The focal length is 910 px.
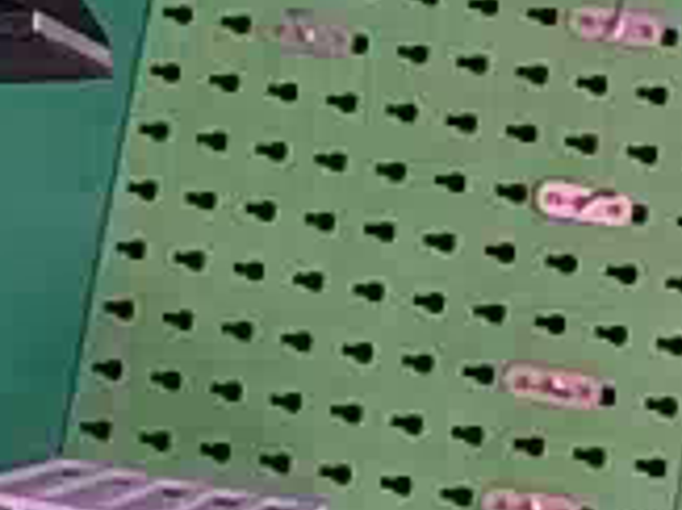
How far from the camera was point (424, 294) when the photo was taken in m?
0.73

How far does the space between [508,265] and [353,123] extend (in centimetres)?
17.1

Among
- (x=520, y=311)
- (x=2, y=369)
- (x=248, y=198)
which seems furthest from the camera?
(x=248, y=198)

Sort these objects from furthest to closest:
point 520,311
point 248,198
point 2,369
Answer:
point 248,198 → point 520,311 → point 2,369

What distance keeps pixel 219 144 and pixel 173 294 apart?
0.13 metres

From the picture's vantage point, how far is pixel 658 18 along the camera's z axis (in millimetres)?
712

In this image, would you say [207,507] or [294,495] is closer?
[207,507]

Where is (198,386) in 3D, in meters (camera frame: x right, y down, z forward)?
(-0.110, 0.107, 0.752)

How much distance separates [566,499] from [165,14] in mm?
524

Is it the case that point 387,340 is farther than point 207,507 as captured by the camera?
Yes

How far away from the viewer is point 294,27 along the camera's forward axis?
0.77 metres

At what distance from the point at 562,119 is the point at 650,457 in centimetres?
28.2

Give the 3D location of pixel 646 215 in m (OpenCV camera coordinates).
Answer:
(0.248, -0.033, 0.707)

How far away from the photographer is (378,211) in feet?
2.42

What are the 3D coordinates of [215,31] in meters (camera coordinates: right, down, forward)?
(-0.098, -0.182, 0.777)

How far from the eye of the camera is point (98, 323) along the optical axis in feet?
2.53

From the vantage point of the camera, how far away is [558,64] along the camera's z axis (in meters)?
0.72

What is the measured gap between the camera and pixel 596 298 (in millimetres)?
702

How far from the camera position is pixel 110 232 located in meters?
0.78

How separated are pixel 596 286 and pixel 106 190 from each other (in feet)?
1.31

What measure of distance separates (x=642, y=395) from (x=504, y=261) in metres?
0.16

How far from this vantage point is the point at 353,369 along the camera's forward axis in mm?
731
